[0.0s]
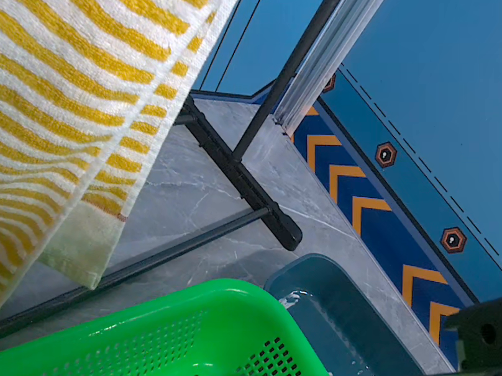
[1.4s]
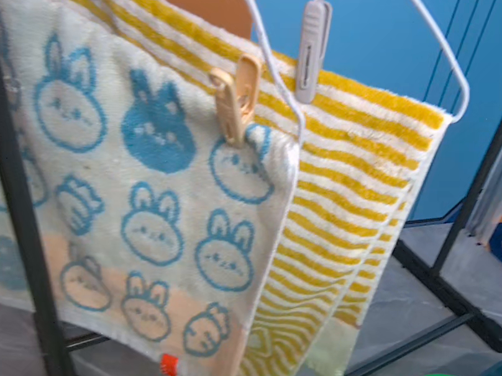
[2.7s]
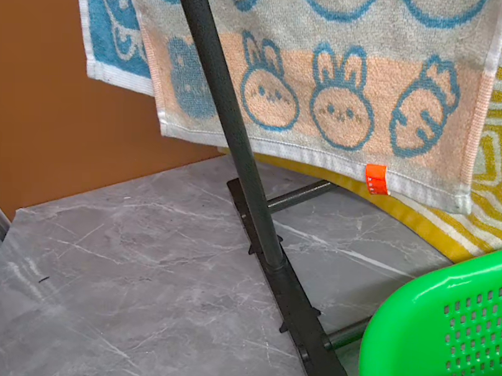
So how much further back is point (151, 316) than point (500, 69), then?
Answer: 14.4 centimetres
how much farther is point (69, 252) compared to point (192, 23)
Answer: 25.6 centimetres
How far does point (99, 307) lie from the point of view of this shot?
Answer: 44.0 centimetres
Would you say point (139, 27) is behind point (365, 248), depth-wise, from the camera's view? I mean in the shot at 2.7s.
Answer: no
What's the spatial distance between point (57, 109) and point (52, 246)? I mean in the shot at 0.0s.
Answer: 15.6 centimetres
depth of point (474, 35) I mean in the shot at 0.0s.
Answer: 67.2 centimetres
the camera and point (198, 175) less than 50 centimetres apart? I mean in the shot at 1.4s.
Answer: yes
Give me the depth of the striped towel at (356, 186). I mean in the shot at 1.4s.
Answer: 30.8 centimetres
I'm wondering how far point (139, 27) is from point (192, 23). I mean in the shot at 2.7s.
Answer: 7.4 centimetres
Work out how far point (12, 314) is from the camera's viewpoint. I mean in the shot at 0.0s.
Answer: 37.5 centimetres
